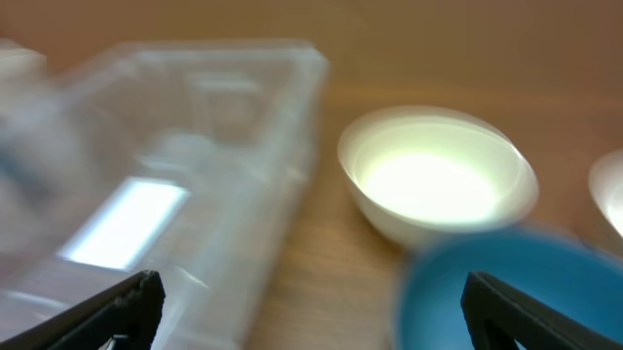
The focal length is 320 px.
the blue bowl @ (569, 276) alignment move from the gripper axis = 186 mm to the right, 88 mm down
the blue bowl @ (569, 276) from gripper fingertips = 229 mm
